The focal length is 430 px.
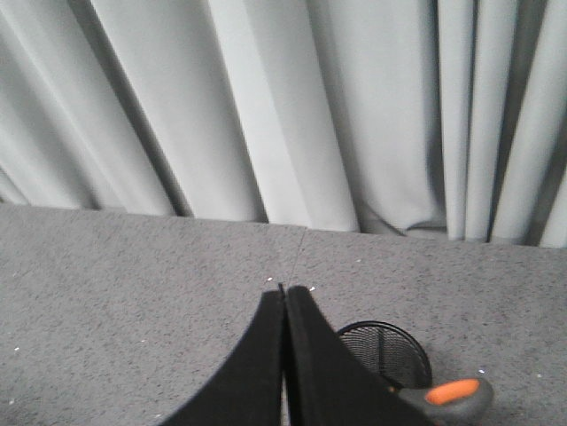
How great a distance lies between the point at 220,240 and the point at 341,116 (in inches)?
9.61

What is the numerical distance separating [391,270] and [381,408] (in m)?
0.484

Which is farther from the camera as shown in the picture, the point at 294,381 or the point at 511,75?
the point at 511,75

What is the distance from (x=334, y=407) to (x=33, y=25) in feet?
1.856

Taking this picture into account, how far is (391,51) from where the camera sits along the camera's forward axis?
1.472 ft

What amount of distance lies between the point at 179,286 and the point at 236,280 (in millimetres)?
76

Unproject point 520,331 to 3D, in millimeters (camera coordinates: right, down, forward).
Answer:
(240, 131, 449)

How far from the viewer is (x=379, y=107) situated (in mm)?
498

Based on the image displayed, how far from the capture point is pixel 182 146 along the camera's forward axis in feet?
1.875

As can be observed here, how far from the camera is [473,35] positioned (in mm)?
399

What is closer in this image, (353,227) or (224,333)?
(224,333)

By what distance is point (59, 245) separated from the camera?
26.28 inches

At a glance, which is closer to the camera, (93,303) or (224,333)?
(224,333)

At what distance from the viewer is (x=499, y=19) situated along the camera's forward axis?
0.372 m

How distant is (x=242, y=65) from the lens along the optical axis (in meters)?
0.472

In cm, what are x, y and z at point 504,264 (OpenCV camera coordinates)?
(25.4, 7.1, 50.9)

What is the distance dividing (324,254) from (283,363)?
48.7cm

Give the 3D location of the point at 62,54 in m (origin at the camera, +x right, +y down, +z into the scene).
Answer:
(-0.263, -0.175, 0.513)

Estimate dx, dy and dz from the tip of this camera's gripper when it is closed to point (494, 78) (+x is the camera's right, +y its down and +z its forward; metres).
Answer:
(0.191, -0.147, 0.286)

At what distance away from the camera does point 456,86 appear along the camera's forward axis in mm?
427

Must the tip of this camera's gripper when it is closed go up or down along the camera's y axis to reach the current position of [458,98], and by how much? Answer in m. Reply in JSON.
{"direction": "up", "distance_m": 0.136}

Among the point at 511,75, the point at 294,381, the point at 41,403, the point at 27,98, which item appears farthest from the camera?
the point at 27,98

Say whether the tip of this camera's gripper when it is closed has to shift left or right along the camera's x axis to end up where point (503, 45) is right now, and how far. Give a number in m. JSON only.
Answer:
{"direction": "right", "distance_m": 0.191}

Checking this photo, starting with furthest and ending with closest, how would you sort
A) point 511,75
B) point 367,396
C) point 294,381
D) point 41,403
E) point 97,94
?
point 97,94, point 41,403, point 511,75, point 294,381, point 367,396

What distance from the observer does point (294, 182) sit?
56.6 cm

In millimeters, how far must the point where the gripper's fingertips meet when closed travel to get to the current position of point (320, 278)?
429

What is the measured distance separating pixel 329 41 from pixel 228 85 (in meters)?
0.138
